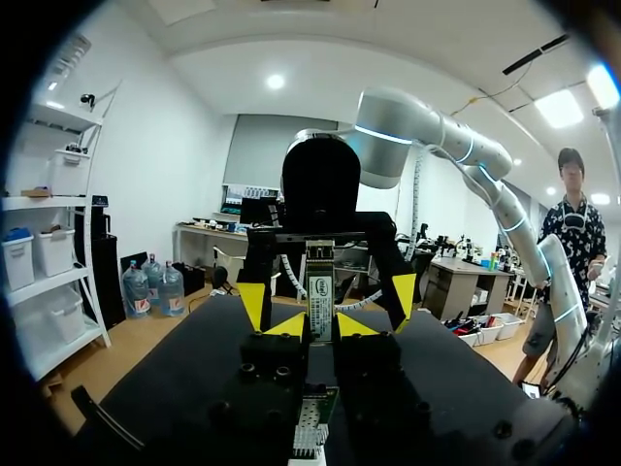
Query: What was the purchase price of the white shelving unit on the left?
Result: The photo cannot show that.
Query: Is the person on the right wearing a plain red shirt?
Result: No, it is dark and patterned.
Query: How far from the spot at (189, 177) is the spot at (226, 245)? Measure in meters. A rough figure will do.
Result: Estimated: 1.2 metres.
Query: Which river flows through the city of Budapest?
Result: The Danube flows through Budapest.
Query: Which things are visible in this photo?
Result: The photo shows a robotic arm, a gripper with yellow-marked fingers, a person, shelves with bins, large water bottles, desks and ceiling lights.
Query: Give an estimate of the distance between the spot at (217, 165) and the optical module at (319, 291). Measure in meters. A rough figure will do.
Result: About 3.4 metres.
